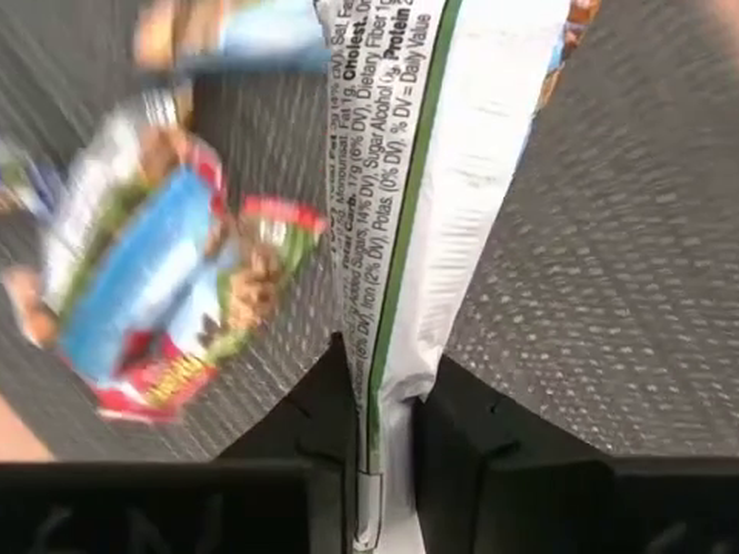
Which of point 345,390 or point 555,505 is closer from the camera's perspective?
point 555,505

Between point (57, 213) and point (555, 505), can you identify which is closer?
point (555, 505)

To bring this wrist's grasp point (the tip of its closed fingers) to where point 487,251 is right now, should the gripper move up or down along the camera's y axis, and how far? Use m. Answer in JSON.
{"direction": "up", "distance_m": 0.028}

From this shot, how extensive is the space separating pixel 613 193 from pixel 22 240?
261mm

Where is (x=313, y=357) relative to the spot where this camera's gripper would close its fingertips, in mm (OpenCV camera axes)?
(-30, 19, 119)

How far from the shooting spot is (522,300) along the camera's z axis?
21.4 centimetres

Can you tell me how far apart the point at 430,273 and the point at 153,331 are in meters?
0.173

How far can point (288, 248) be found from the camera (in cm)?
20.0

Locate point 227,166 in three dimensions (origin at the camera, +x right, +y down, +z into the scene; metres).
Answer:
(-0.060, -0.047, 0.208)

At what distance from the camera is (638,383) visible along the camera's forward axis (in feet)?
0.720

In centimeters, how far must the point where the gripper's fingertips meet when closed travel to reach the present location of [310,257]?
11.3

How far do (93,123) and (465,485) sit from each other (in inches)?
8.45

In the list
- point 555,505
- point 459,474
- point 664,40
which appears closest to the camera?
point 555,505

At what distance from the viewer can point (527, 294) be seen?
0.213m

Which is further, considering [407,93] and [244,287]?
[244,287]

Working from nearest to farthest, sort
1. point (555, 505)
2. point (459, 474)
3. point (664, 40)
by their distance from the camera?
point (555, 505), point (459, 474), point (664, 40)

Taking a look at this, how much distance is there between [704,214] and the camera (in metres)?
0.199

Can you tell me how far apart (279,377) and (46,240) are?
0.116 metres

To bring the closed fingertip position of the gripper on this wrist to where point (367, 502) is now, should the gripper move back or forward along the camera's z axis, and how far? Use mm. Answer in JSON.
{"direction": "back", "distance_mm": 29}

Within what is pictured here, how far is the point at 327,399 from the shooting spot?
73 millimetres

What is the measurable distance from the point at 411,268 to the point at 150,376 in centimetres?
17.4

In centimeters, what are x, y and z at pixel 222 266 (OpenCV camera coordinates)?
(-6.0, -0.4, 20.2)

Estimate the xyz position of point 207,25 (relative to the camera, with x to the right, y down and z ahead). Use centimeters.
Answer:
(-5.7, -8.8, 17.1)

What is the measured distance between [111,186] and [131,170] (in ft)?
0.038

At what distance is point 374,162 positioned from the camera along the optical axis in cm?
7.8

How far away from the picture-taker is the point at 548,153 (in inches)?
7.79

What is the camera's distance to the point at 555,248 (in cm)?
20.7
